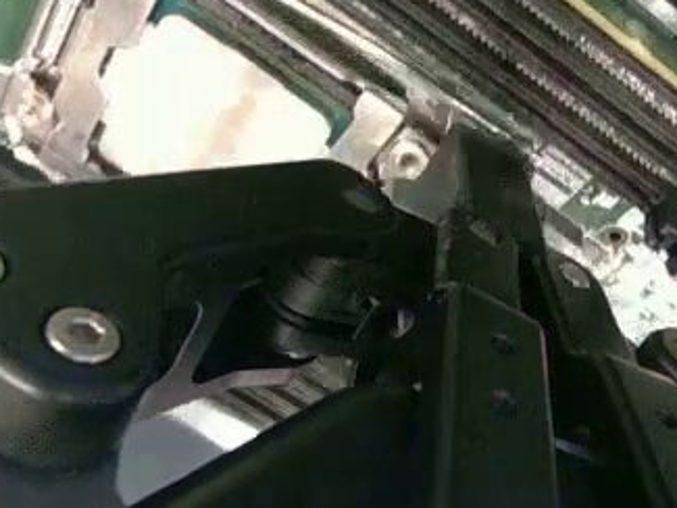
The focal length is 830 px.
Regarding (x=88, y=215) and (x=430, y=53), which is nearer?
(x=88, y=215)

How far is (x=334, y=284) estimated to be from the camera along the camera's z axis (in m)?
0.111

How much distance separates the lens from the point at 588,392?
3.97 inches

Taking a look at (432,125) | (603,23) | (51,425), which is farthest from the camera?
(432,125)

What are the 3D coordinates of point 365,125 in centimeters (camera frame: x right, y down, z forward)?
(0.6, -2.5, 16.2)

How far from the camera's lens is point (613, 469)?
90mm

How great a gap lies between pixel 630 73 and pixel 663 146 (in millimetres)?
16

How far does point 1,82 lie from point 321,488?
147 mm

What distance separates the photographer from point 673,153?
5.84 inches

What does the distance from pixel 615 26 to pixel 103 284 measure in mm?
98

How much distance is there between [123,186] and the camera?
0.313 feet

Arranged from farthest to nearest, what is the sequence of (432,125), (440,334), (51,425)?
(432,125), (440,334), (51,425)

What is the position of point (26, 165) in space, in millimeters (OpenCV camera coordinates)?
(-74, -21, 202)

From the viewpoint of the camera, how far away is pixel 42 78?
0.179 metres

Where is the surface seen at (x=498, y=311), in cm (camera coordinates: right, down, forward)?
(1.9, 0.7, 9.9)

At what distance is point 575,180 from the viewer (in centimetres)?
16.3

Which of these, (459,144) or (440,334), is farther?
(459,144)

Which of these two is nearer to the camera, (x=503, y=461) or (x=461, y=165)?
(x=503, y=461)

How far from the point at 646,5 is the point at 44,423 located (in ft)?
0.371

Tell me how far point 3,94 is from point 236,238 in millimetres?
118

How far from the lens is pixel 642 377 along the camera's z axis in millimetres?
98

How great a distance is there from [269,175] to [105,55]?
7.6 cm

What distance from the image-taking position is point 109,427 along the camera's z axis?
0.248 feet
